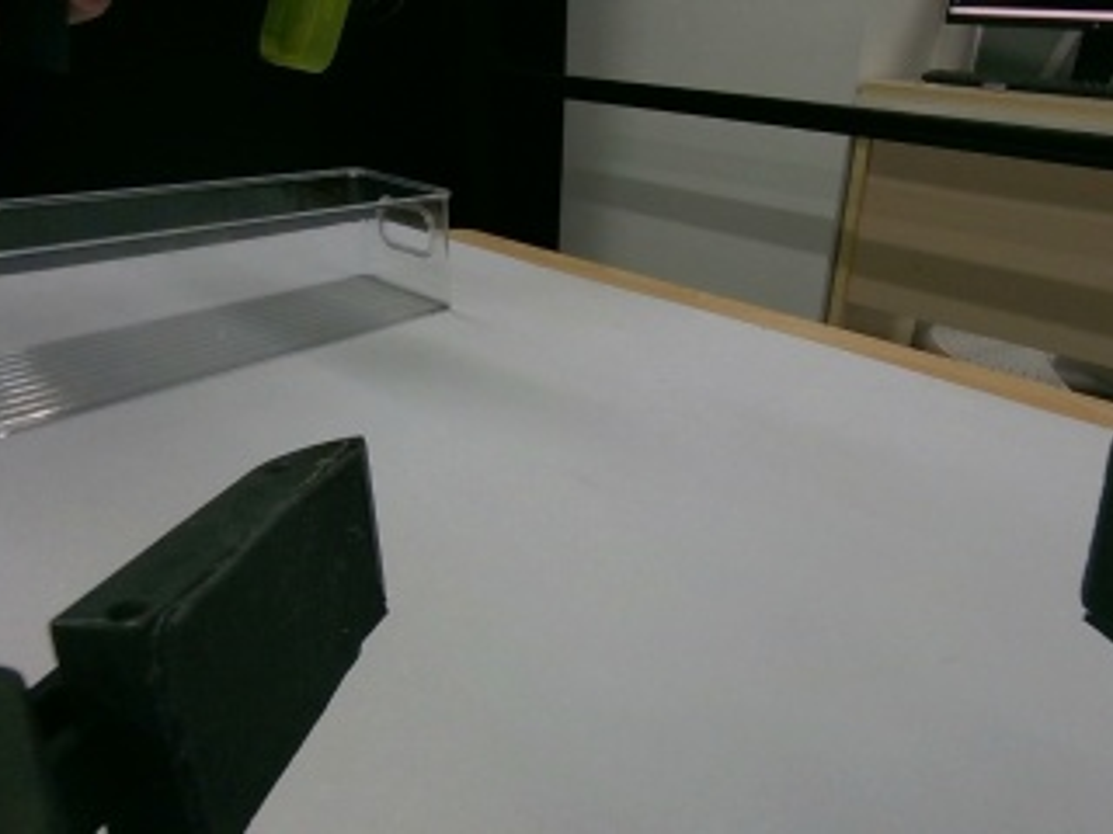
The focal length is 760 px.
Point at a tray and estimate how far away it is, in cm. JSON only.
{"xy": [175, 262], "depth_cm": 34.7}
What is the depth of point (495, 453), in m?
0.324
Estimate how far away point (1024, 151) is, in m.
0.991
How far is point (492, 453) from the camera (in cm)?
32.4
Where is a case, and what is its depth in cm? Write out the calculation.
Position in the image: (304, 33)
Edges: (262, 36), (339, 36)
Apparent size = 339 − 262 = 77 px
Real size ≈ 3.8 cm
Depth = focal length × real size ÷ apparent size = 760 × 3.8 ÷ 77 = 37.5 cm
